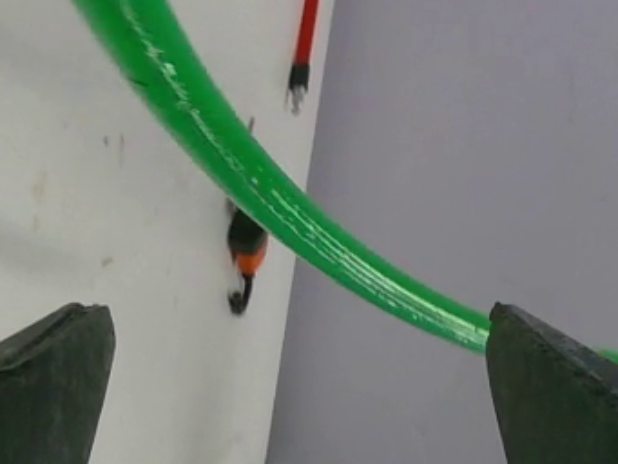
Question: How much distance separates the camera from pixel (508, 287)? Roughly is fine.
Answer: Roughly 0.81 metres.

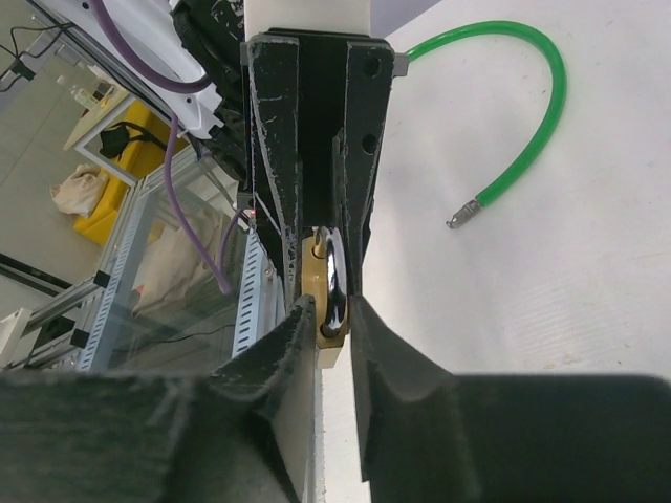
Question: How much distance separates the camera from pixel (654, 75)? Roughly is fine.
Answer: Roughly 0.34 metres.

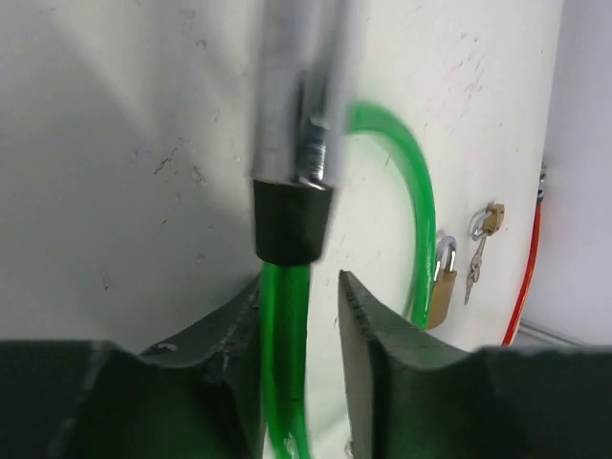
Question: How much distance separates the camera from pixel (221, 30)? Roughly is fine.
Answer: Roughly 0.11 metres.

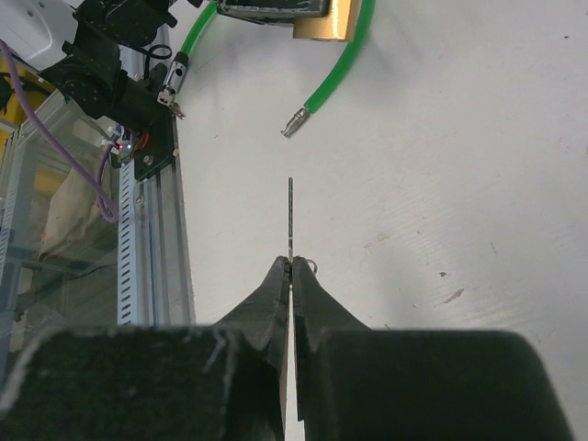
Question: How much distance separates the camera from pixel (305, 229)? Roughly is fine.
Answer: Roughly 0.32 metres.

